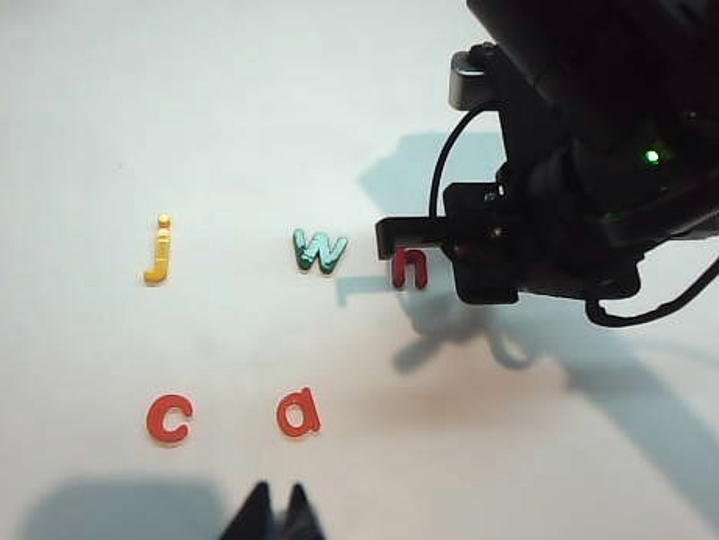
1. Ignoring left-right and up-down, how far ahead of the fingers along the gripper's pointing direction is the orange-red letter at pixel (300, 400)?
22.4 centimeters
